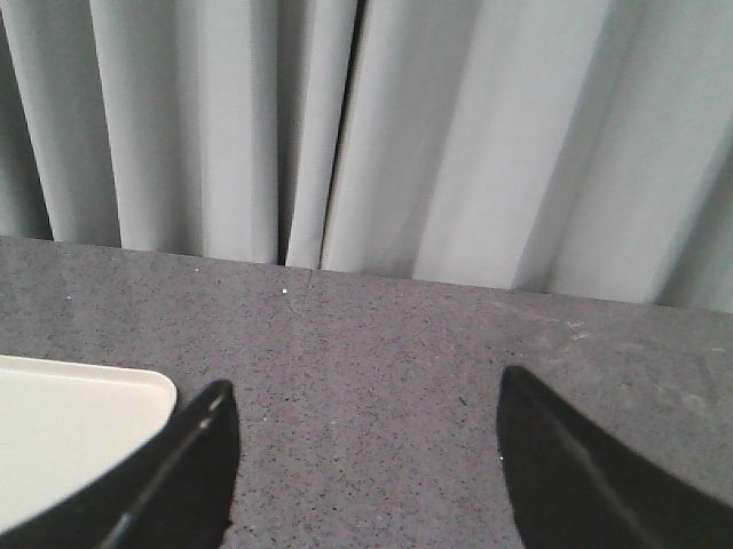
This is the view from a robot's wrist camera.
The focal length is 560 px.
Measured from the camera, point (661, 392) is 56.5 centimetres away.
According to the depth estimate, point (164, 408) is 48.0 centimetres from the camera.
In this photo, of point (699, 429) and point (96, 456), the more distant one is point (699, 429).
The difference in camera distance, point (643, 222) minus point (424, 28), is 10.2 centimetres.
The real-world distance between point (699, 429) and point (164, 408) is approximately 48.4 centimetres.
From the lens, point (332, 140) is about 59.7 centimetres away.
